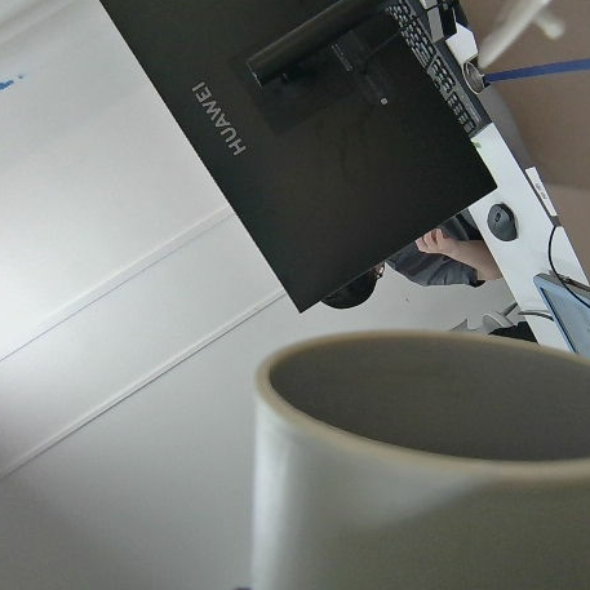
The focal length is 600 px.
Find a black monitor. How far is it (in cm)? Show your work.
Position in the image: (336, 163)
Opposite edges: (193, 145), (391, 18)
Span in pixels = √((391 − 193)² + (145 − 18)²) = 235 px
Physical span ≈ 31.7 cm
Distance = focal length × physical span / span in pixels = 600 × 31.7 / 235 = 80.9 cm
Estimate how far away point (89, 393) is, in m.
2.63
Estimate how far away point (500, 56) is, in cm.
66.0
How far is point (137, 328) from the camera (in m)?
2.61
